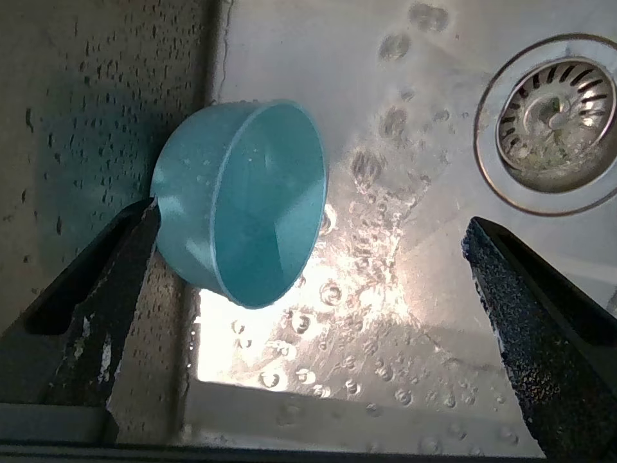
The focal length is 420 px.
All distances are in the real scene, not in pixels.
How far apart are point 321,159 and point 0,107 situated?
0.602ft

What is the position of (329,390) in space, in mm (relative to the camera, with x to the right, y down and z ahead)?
(15, 117, 306)

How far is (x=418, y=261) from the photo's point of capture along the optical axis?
0.997ft

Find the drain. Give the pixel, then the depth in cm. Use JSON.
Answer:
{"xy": [563, 122], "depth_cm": 30.2}

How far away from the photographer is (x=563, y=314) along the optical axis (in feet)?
0.287

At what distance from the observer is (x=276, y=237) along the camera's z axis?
0.918 ft

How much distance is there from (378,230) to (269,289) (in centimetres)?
9.6

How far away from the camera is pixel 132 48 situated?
17.0cm

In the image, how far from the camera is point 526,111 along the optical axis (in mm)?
299

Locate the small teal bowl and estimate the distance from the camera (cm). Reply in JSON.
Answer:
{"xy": [240, 199], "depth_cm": 27.9}

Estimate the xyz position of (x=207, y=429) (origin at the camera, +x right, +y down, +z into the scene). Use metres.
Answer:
(-0.075, 0.147, 0.301)

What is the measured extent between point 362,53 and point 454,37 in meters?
0.060

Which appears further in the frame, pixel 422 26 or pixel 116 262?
pixel 422 26

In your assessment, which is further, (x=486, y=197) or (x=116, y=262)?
(x=486, y=197)

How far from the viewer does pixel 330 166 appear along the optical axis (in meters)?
0.291

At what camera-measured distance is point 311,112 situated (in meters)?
0.285

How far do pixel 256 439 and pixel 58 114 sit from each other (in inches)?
10.43

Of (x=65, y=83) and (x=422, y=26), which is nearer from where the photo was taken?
(x=65, y=83)

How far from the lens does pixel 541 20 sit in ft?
0.918
